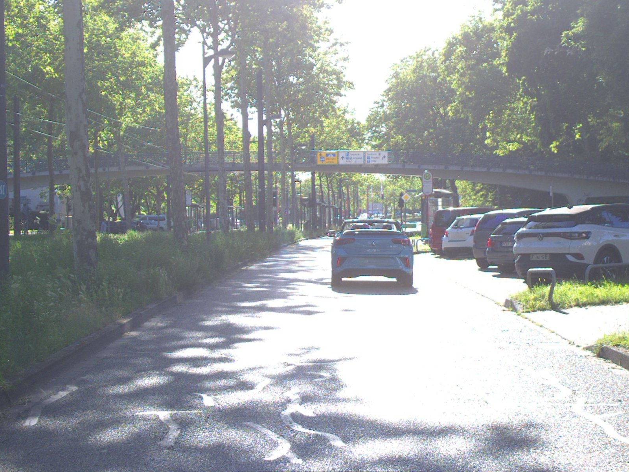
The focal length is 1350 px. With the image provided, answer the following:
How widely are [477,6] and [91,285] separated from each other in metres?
53.5

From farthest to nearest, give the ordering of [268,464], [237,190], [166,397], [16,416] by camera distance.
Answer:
[237,190]
[166,397]
[16,416]
[268,464]

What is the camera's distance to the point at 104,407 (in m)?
10.6

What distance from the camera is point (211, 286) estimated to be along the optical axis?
25325 millimetres

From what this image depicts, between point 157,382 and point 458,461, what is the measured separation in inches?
171

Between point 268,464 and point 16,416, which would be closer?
point 268,464

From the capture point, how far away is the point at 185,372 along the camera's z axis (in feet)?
42.6

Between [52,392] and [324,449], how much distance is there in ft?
11.8

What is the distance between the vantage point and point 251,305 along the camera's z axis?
74.0 feet

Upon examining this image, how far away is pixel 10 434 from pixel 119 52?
6005cm

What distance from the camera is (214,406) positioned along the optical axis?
1080cm

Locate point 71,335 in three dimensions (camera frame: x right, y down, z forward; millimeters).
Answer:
(-2609, 1059, 14498)

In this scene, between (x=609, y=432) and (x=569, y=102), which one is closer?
(x=609, y=432)

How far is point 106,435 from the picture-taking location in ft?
30.7

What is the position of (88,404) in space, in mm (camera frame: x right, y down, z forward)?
(-1811, 1339, 10813)

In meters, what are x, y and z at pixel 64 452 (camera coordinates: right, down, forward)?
(-1.60, 1.38, 8.67)

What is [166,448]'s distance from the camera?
29.3 ft

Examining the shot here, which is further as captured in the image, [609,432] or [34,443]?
[609,432]

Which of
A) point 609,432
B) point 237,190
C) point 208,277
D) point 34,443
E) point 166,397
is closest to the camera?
point 34,443

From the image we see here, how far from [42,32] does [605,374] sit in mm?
48037

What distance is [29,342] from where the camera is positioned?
39.4ft

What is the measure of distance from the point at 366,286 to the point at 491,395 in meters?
17.2

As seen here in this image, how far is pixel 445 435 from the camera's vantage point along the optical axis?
946 cm
